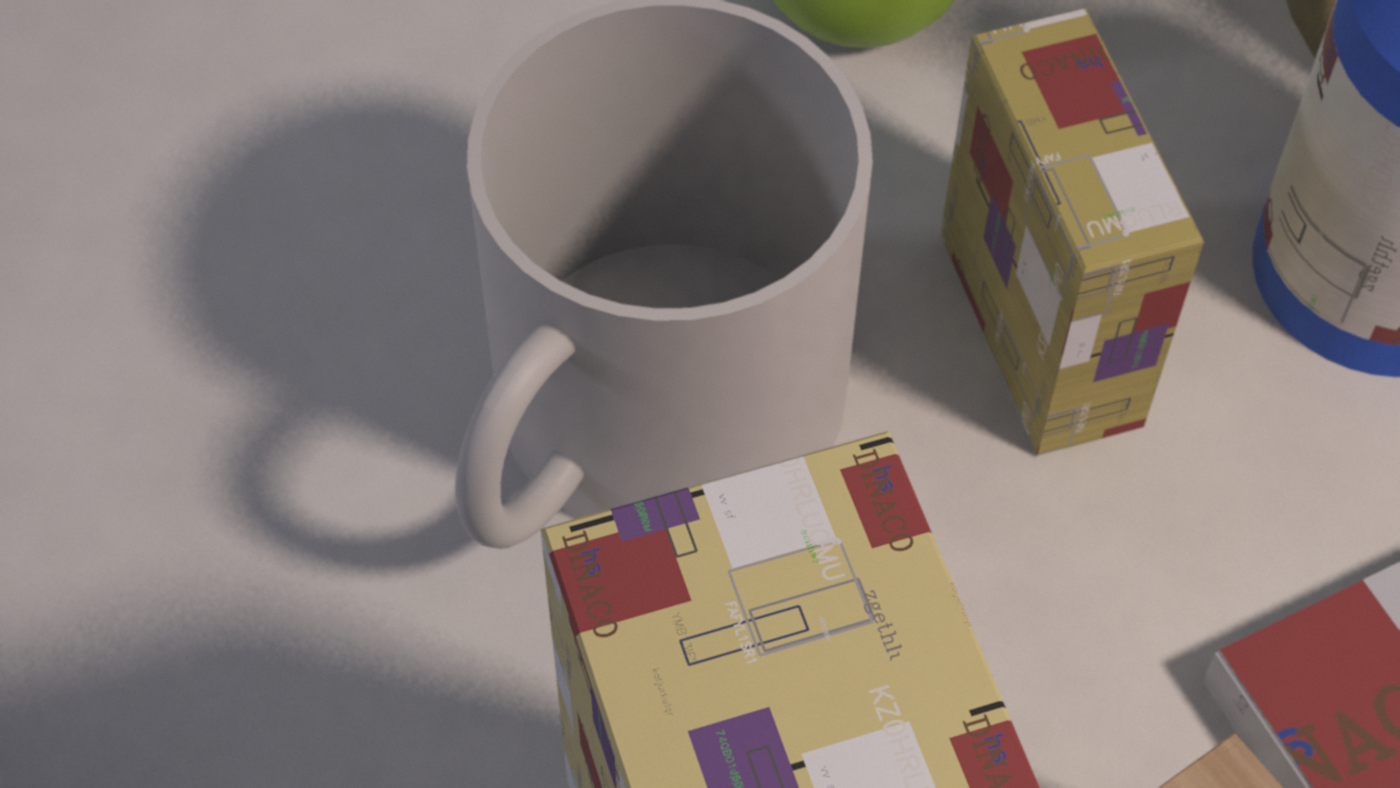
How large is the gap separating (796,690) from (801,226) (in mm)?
230

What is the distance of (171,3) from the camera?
0.684 metres

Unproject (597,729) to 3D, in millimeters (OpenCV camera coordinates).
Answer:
(-17, 56, 404)

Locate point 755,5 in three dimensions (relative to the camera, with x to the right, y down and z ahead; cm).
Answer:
(1.6, -11.0, 68.5)

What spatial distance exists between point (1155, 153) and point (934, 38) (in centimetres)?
13.8

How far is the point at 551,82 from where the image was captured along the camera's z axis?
1.843 feet

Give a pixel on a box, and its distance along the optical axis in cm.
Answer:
[1065, 230], 54.3 cm

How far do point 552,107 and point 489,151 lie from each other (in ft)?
0.097

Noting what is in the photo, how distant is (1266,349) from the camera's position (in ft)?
2.052

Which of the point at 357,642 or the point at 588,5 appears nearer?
the point at 357,642

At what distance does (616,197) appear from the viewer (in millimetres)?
614

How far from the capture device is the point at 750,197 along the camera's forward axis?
2.002ft

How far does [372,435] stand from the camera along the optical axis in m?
0.611

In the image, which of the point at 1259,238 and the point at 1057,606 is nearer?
the point at 1057,606

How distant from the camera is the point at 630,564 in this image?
403 millimetres

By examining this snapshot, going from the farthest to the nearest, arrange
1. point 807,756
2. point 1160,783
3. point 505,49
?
point 505,49 > point 1160,783 > point 807,756

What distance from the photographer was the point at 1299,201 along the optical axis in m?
0.596

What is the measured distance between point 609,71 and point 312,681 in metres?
0.162
